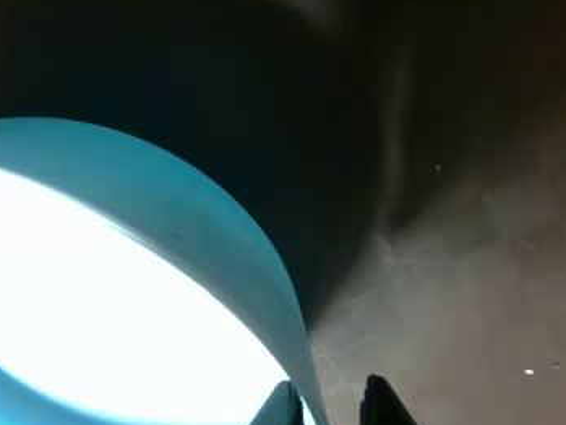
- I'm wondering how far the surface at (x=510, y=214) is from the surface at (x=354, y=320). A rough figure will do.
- About 4 centimeters apart.
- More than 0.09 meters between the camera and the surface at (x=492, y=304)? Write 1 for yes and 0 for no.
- 1
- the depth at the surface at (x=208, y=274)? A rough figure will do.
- It's roughly 8 centimeters from the lens.
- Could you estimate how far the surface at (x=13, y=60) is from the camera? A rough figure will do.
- Somewhere near 11 centimeters.
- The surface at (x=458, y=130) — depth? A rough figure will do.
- The surface at (x=458, y=130) sits about 10 centimeters away.
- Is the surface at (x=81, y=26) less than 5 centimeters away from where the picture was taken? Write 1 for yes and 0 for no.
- 0
